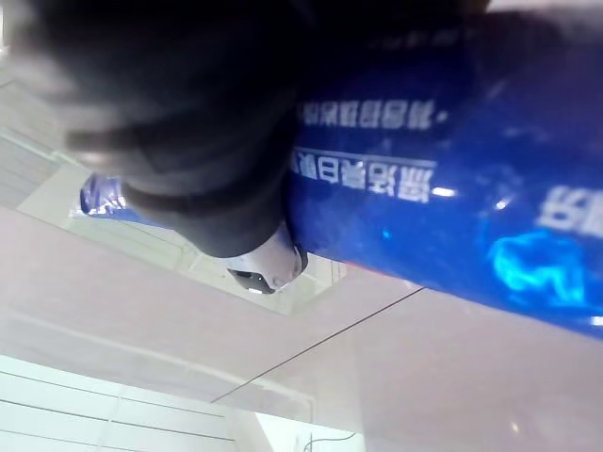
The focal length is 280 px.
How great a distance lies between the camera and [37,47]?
4.2 cm

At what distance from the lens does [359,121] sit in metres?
0.076

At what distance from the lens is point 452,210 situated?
0.308 feet

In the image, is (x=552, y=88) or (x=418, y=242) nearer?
(x=552, y=88)

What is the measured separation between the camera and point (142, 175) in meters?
0.069

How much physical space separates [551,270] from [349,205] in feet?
0.198

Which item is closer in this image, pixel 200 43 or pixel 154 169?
pixel 200 43

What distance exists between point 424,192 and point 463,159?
0.017 m

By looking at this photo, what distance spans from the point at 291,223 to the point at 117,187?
0.522 ft

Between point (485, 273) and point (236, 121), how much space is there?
0.237 feet

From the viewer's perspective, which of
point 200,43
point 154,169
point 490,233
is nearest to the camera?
point 200,43

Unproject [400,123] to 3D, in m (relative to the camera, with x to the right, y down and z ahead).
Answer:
(0.026, -0.028, 0.071)

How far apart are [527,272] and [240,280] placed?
0.100 meters

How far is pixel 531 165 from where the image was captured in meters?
0.076

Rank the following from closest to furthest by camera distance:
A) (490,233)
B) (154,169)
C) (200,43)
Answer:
(200,43)
(154,169)
(490,233)

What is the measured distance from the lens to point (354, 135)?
0.258 ft

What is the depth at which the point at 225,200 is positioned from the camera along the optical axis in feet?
0.257

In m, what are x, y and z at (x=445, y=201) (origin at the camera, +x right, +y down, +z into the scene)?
(0.047, -0.010, 0.088)

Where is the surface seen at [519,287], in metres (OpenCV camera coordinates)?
(0.055, 0.013, 0.069)

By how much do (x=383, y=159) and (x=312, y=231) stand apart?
0.033m

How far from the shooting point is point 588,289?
0.208ft

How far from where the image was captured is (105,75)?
0.155 feet

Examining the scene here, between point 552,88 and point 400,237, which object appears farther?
point 400,237
